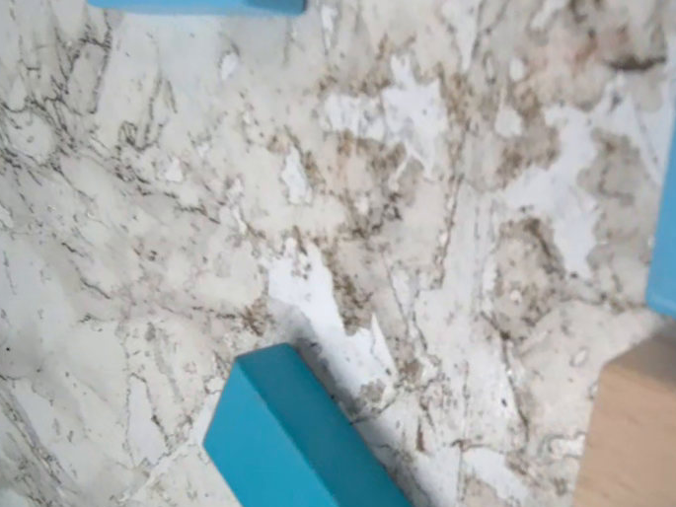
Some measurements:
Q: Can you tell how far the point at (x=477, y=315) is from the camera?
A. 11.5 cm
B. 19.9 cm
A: A
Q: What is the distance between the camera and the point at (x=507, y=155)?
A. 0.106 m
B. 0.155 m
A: A
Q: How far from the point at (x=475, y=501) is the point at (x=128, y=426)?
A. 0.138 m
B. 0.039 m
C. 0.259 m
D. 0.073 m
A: A
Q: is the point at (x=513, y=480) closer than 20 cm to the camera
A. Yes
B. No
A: A
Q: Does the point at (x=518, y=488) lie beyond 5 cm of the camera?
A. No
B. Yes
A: B
